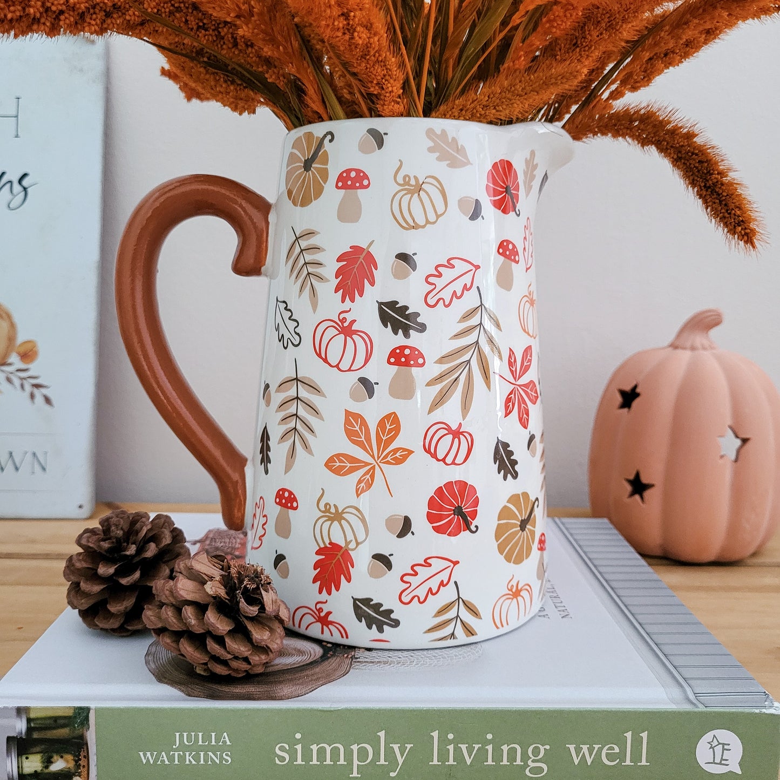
greater camera distance (the terracotta jug handle, the pine cone near 218,615): terracotta jug handle
measured depth of the white ceramic jug (millimeters): 386
the point at 195,583 z distance from camera (millimeters): 370
distance from camera to the point at 333,239 (millimeters): 389
the point at 447,85 distance from viewpoint (millimeters): 387
the point at 329,364 z distance from camera (millimeters): 390
the pine cone near 218,615 / the white ceramic jug near 378,375 distance (millimeters): 97
